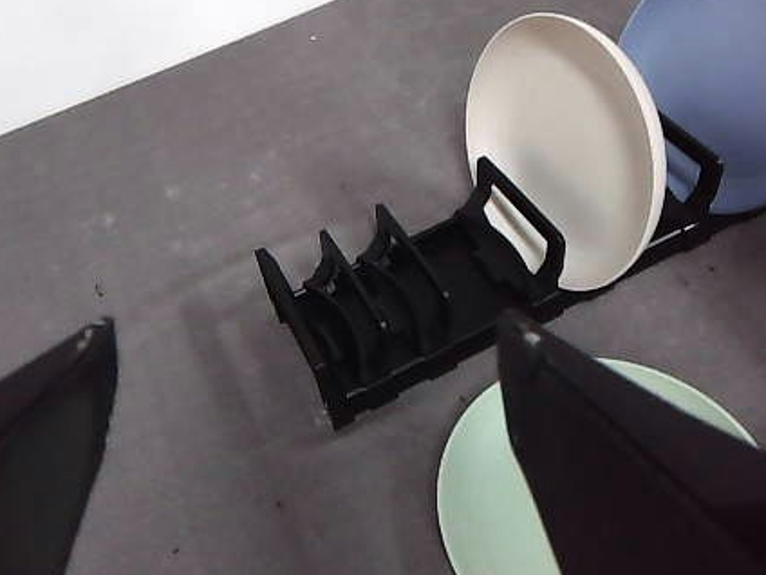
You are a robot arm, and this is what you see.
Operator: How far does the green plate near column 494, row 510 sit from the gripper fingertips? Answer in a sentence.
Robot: Measured from the fingertips, the green plate near column 494, row 510 is 0.445 m away.
